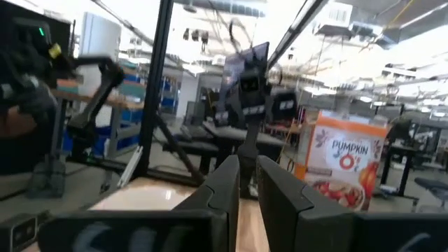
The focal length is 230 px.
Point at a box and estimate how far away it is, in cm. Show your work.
Position in the image: (341, 138)
Endpoints: (298, 148), (377, 166)
Span in the image = √((377 − 298)² + (166 − 148)²) = 81 px
Real span ≈ 21.4 cm
Depth = focal length × real span ÷ span in the image = 230 × 21.4 ÷ 81 = 60.8 cm
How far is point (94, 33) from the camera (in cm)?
385.4
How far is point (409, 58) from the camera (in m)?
4.782
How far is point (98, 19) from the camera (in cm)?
384.5
